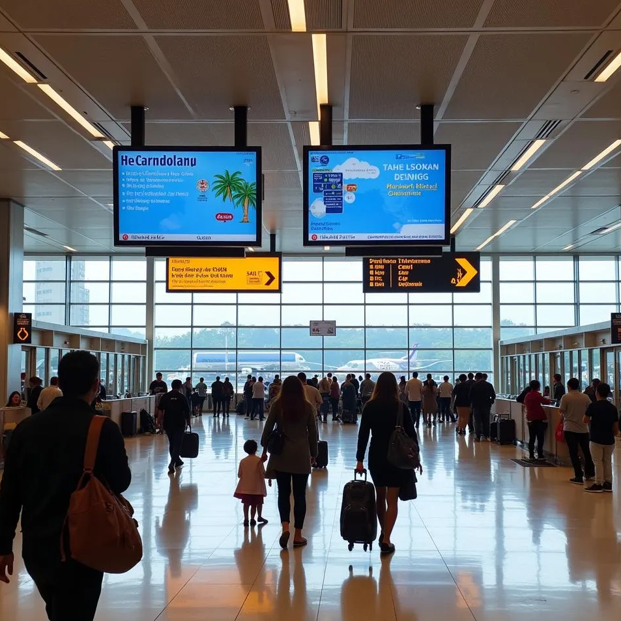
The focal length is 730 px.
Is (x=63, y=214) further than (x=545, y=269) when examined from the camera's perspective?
No

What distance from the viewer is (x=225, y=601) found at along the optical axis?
5.15 m

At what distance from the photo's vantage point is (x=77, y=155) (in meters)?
12.4

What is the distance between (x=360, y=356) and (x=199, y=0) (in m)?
23.5

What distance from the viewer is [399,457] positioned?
20.9ft

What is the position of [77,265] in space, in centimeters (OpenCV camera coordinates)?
(-945, -182, 2951)

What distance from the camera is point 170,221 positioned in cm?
821

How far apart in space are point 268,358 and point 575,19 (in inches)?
925

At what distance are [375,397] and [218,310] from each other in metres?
23.5

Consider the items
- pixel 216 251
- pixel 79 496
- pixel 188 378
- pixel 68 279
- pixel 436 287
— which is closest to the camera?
pixel 79 496

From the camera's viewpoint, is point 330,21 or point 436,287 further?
point 436,287

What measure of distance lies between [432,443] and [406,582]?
457 inches

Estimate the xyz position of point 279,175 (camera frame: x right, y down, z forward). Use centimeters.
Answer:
(-60, -261, 1407)

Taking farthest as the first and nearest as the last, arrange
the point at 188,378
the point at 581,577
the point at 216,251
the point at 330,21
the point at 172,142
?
the point at 188,378, the point at 172,142, the point at 216,251, the point at 330,21, the point at 581,577

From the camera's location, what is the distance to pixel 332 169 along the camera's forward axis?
8224mm

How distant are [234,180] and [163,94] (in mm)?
1941

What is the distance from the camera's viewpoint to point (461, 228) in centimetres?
1985

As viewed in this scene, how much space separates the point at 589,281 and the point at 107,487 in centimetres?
2861

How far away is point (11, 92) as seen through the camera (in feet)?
30.3

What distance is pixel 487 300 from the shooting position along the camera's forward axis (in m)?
29.2

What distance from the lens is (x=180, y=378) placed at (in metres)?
29.2

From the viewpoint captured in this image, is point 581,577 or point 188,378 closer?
point 581,577

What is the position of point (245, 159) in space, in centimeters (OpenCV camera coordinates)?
(-73, -169, 812)
